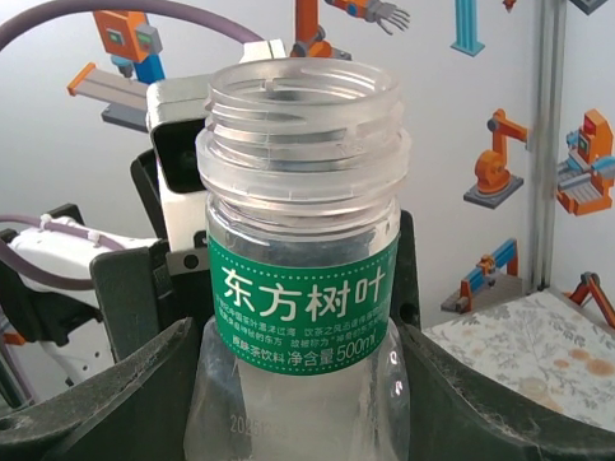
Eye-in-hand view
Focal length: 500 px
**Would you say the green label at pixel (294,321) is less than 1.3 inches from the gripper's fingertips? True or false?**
False

